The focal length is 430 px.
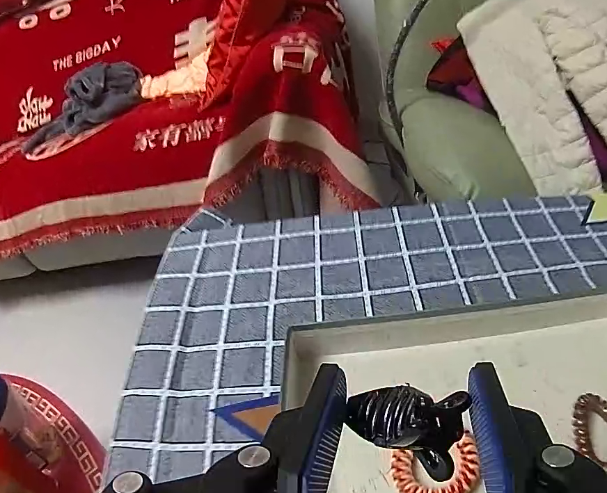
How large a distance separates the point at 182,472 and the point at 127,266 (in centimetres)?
119.4

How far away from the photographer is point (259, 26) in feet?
3.211

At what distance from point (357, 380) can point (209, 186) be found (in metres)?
0.690

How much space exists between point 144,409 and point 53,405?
0.383 metres

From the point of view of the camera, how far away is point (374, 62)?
1555 millimetres

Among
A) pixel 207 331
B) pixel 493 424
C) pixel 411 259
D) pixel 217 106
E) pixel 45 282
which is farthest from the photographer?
pixel 45 282

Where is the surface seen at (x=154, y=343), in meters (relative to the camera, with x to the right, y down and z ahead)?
(-0.124, 0.076, 0.332)

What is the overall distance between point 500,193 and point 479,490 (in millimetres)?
482

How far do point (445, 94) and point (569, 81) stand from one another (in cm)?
33.1

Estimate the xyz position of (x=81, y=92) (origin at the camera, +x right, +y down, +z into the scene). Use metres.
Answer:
(-0.697, -0.454, 1.120)

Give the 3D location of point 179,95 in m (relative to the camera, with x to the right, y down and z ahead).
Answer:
(-0.377, -0.432, 1.168)

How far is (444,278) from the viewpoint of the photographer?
1.134 ft

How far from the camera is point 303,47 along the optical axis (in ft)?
2.637

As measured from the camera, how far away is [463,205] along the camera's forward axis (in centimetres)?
42.0

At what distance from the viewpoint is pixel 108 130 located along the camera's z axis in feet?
3.366

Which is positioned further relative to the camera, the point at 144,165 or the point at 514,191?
the point at 144,165

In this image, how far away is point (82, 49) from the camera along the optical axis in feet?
4.310

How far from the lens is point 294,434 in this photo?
89 mm

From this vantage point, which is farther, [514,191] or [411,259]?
[514,191]

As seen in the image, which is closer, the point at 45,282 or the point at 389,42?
the point at 389,42

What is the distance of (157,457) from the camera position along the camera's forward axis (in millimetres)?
254

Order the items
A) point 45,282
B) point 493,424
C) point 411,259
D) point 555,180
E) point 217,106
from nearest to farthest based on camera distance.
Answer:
point 493,424 < point 411,259 < point 555,180 < point 217,106 < point 45,282

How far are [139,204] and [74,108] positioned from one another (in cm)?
47.2
